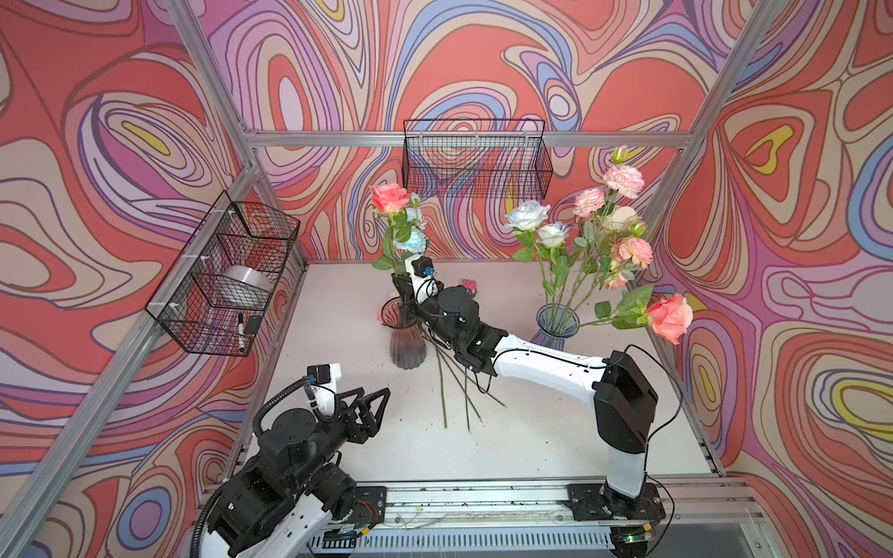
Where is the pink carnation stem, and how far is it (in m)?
(596, 204), 0.699 m
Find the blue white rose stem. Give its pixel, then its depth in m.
(550, 237), 0.744 m
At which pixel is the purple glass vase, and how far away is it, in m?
(556, 322), 0.845 m
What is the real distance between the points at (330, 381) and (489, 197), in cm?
77.0
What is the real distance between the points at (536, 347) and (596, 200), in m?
0.34
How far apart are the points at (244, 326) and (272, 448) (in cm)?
39.6
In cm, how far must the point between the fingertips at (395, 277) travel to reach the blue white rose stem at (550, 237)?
35.1
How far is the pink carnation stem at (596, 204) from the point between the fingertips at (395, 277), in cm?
44.7
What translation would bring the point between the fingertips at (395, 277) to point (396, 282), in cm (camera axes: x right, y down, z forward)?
0.4, 1.0, -1.4
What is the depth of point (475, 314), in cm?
58.4
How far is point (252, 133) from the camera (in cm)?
88.6
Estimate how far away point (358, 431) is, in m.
0.56
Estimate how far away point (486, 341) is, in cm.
62.0
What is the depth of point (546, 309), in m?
0.83
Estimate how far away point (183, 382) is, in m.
0.72
